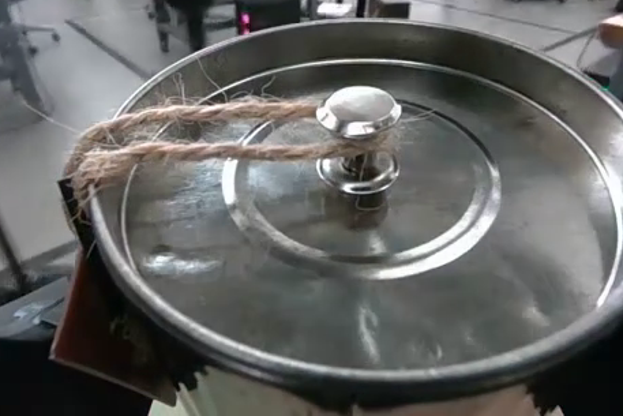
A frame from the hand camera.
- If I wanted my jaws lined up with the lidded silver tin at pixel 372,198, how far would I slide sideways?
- Looks like 0.4 centimetres right.
